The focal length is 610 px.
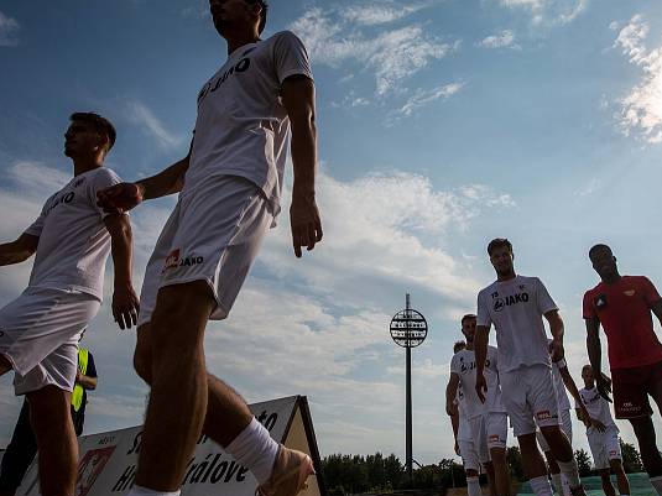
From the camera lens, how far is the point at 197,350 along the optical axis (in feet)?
7.53

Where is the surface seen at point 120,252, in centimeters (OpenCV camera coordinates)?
(-121, 3, 349)

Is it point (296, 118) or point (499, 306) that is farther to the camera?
point (499, 306)

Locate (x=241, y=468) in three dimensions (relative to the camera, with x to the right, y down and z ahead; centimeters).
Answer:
(-90, 221, 619)

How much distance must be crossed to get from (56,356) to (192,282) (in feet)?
6.15

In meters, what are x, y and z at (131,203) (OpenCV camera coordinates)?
(-0.99, -0.22, 3.01)

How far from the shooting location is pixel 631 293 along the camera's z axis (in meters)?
6.57

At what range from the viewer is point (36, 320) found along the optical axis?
11.2 ft

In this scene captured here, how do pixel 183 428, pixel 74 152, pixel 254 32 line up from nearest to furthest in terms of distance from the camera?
1. pixel 183 428
2. pixel 254 32
3. pixel 74 152

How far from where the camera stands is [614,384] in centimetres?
638

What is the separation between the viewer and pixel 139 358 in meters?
2.67

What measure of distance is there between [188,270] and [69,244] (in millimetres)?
1855

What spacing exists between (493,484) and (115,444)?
208 inches

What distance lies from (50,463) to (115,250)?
4.34 ft

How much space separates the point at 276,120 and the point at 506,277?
496 centimetres

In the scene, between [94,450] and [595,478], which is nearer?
[94,450]

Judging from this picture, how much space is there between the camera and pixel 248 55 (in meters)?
2.99

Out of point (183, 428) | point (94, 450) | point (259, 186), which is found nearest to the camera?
point (183, 428)

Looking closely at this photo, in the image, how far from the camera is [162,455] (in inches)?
83.0

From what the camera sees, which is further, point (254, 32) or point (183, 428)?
point (254, 32)

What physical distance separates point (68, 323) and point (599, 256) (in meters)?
5.52

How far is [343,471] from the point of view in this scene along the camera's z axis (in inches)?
3057

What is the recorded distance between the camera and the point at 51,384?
145 inches
